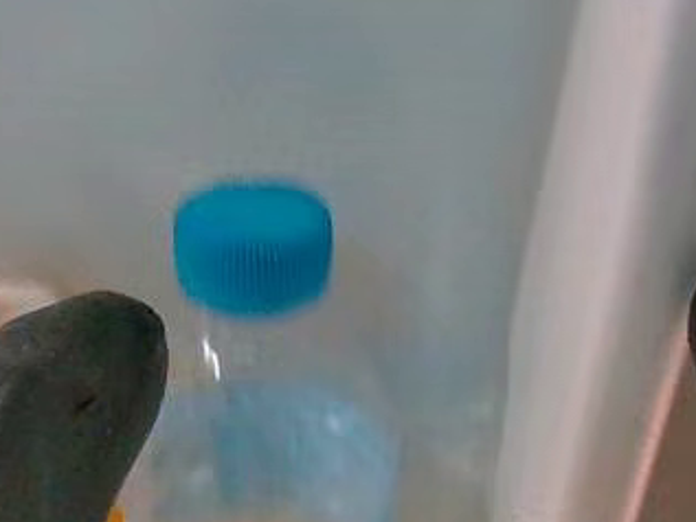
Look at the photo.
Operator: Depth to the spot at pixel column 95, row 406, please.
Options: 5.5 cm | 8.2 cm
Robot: 8.2 cm
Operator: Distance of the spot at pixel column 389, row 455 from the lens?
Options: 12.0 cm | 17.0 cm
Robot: 17.0 cm
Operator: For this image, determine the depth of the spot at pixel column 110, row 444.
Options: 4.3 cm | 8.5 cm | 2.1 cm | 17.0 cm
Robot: 8.5 cm
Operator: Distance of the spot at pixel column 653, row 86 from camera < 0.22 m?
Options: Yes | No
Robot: Yes
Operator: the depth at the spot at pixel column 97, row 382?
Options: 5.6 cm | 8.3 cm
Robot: 8.3 cm
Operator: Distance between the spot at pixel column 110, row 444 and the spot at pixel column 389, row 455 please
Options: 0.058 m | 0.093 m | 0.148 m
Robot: 0.093 m
